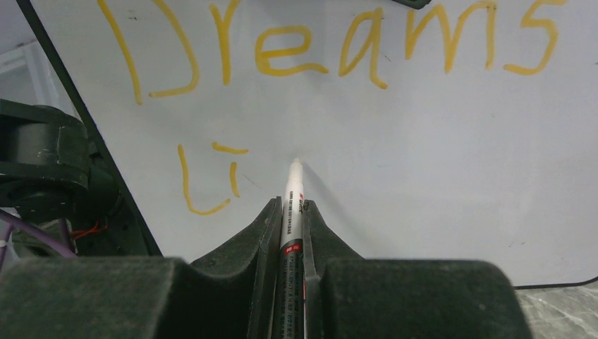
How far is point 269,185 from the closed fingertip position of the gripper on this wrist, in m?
0.067

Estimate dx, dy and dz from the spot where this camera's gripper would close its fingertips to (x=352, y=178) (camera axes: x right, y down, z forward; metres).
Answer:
(0.039, -0.012, 0.063)

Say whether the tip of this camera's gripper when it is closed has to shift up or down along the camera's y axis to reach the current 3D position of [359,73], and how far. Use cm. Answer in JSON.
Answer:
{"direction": "up", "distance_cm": 7.1}

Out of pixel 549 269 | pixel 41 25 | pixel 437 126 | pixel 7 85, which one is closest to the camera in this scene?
pixel 41 25

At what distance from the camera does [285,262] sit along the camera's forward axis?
0.107m

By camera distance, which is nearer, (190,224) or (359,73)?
(359,73)

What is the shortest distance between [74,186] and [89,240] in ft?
0.378

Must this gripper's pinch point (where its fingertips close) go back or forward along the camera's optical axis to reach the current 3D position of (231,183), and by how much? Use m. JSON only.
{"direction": "forward", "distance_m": 0.061}

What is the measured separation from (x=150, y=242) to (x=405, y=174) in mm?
203

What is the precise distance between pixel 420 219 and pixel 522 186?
0.249 feet

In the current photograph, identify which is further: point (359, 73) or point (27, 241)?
point (27, 241)

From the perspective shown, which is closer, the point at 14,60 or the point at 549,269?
the point at 549,269

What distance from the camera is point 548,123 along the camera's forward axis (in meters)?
0.190

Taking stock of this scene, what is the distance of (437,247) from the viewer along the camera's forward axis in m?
0.260

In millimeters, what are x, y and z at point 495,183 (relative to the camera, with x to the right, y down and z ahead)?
(137, 11, 218)

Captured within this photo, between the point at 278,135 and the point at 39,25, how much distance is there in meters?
0.129

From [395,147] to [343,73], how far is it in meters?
0.062

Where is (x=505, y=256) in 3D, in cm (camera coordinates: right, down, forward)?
(18.0, 7.8, 27.2)

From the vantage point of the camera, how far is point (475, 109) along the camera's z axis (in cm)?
18.3

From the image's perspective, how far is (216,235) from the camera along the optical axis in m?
0.242

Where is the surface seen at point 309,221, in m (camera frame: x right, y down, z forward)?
(0.002, 0.020, 0.113)

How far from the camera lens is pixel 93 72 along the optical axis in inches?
6.31

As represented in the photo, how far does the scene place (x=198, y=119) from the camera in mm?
180

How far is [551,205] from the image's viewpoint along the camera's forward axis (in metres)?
0.235

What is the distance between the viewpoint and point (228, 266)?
0.073 metres

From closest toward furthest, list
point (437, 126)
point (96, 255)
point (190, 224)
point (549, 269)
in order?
point (437, 126)
point (190, 224)
point (549, 269)
point (96, 255)

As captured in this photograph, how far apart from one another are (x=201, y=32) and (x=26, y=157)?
19.1cm
